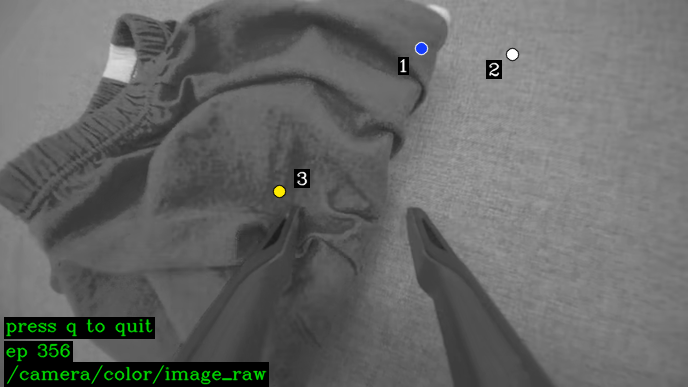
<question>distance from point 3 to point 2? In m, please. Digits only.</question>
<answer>0.123</answer>
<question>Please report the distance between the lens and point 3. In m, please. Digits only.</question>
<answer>0.104</answer>
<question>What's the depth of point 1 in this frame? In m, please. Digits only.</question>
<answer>0.095</answer>
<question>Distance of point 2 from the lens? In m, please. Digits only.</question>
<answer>0.123</answer>
